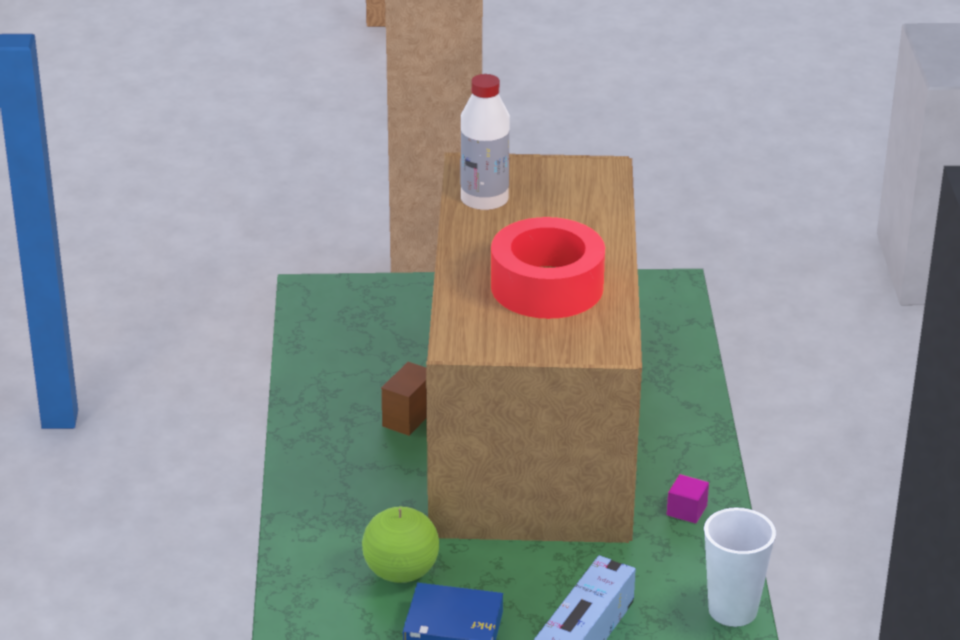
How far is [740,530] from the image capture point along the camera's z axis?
2279 millimetres

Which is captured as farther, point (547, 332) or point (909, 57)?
point (909, 57)

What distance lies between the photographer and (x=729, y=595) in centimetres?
225.4

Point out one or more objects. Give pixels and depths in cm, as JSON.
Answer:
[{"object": "cup", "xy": [737, 563], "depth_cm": 222.4}]

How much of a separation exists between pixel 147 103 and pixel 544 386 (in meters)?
2.796

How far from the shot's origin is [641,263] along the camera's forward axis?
4.414 meters

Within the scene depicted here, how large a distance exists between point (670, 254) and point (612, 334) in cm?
214.9

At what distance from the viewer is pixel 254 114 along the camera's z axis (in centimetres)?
487.6

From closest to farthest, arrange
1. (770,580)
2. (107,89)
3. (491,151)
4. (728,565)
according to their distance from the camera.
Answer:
(728,565) → (491,151) → (770,580) → (107,89)

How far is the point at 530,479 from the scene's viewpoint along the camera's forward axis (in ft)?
7.681

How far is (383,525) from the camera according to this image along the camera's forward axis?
2300mm

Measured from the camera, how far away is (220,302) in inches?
169.21

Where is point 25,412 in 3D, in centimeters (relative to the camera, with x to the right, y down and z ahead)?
(-78.5, 16.0, 401.6)

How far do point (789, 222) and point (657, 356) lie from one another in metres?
1.938

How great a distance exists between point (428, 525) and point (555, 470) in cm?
14.0

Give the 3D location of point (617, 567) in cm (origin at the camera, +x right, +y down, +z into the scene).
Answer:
(13.5, 24.3, 228.3)

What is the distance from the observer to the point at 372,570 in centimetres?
231.8

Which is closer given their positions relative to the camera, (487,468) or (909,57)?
(487,468)
